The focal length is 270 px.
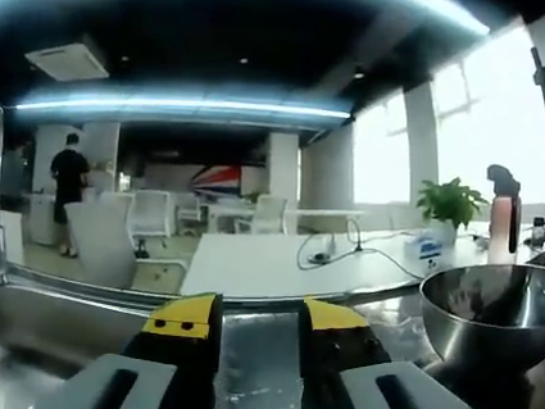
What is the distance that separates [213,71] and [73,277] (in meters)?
3.255

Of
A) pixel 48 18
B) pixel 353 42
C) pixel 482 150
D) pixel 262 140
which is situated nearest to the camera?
pixel 48 18

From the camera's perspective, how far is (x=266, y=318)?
1.240ft

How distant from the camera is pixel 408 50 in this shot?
292.8 centimetres

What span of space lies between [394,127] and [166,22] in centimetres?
377.3

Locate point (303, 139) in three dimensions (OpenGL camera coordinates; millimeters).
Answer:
(703, 1459, -5962)

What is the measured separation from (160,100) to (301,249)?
403.6 centimetres

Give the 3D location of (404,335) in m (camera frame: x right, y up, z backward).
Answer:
(0.177, -0.176, -0.300)

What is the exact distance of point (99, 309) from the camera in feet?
1.114

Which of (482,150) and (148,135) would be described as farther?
(148,135)

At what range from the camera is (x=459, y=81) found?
2.682m

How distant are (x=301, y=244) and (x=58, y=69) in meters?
3.640

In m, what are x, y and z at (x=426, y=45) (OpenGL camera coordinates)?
(2.126, 2.033, -2.742)

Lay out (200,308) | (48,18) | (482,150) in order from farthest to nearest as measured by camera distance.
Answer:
(482,150), (48,18), (200,308)

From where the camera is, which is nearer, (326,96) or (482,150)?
(482,150)

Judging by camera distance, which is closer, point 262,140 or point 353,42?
point 353,42

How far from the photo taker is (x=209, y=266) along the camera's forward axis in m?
0.824

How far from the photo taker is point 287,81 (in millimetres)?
3946

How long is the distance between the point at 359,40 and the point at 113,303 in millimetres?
3561

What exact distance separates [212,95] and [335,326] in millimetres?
4602

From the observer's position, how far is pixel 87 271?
0.889 m

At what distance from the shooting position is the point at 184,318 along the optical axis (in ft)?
0.291

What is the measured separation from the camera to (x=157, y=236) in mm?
2905
